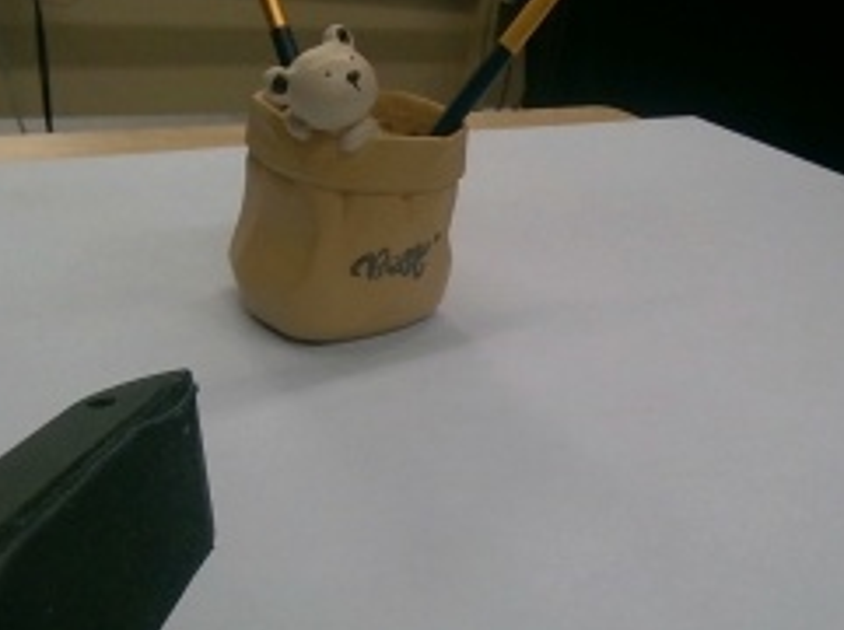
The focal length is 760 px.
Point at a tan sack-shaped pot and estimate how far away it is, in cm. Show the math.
Location: (341, 246)
Endpoints: (244, 202), (449, 229)
Size in the image = √((449 − 244)² + (229 − 202)²) = 207 px
Actual size ≈ 7.4 cm
Distance = focal length × actual size ÷ size in the image = 760 × 7.4 ÷ 207 = 27.2 cm
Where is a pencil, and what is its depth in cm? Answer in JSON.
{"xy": [274, 15], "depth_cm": 27.1}
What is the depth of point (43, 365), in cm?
24.2
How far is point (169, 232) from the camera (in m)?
0.335
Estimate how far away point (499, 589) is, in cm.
19.9
